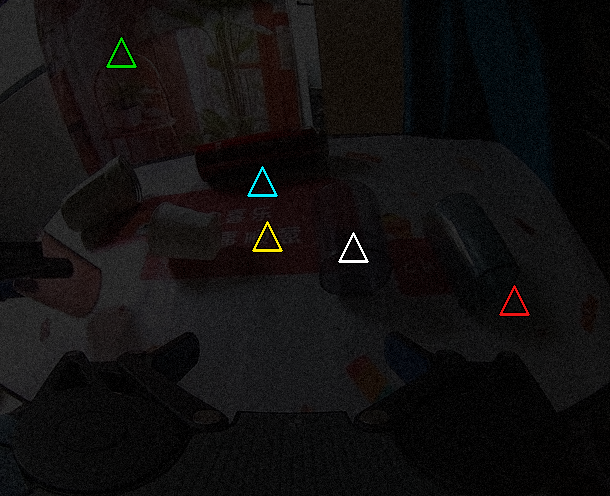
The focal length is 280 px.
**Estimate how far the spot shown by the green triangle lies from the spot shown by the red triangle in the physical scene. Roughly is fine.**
129 cm.

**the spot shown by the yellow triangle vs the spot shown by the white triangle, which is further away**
The spot shown by the yellow triangle.

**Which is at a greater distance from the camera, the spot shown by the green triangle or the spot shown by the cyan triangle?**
The spot shown by the green triangle.

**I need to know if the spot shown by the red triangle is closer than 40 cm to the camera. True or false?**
True.

